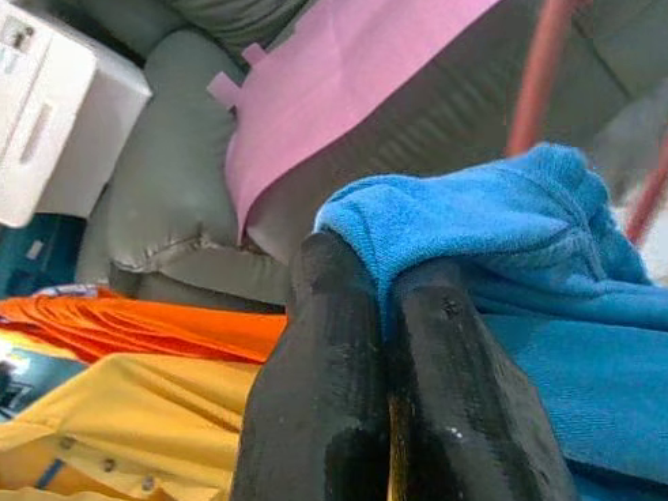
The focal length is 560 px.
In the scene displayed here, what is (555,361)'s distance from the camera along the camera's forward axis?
10.7 centimetres

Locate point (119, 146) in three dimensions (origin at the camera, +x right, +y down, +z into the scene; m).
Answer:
(-0.414, -0.200, 1.051)

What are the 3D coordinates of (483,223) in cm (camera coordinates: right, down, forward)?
(2.7, -0.5, 9.7)

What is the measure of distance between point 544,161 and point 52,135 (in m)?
0.994

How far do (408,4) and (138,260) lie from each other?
0.567 m

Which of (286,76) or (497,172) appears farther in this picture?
(286,76)

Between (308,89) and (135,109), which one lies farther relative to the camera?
(135,109)

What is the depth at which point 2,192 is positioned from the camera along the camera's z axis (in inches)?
37.54

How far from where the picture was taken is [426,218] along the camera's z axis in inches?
3.71

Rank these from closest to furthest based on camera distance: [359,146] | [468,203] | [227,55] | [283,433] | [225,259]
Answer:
[283,433] → [468,203] → [359,146] → [225,259] → [227,55]

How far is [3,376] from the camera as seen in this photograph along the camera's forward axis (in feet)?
3.547

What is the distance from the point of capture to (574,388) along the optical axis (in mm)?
103

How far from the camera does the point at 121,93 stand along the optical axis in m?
1.001

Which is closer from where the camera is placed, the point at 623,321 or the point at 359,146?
the point at 623,321

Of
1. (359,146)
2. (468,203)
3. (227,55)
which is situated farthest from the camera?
(227,55)

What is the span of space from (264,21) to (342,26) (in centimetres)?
28.0

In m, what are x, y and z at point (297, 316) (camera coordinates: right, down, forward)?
(-0.005, 0.009, 0.076)

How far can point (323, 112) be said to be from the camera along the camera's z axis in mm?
770

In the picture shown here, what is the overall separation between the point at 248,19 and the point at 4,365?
2.703 ft

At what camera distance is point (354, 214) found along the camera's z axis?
0.307ft

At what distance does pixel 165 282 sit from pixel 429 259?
3.016 feet

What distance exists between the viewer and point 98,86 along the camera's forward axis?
96.3cm

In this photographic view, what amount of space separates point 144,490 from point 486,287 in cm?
54.3
